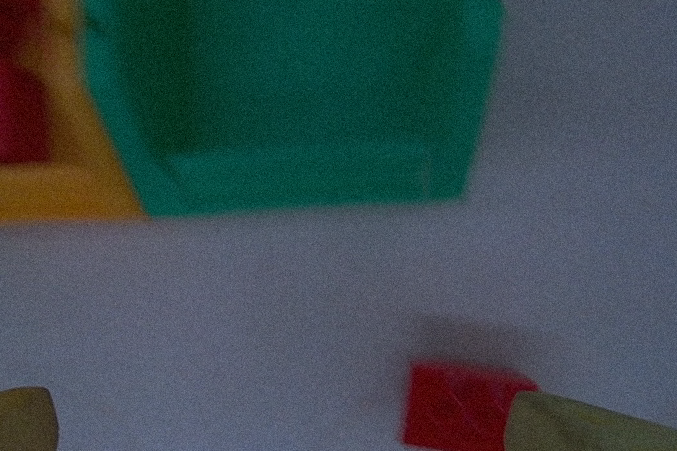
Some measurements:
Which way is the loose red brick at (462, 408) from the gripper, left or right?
right
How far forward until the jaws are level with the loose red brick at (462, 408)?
7.2 cm
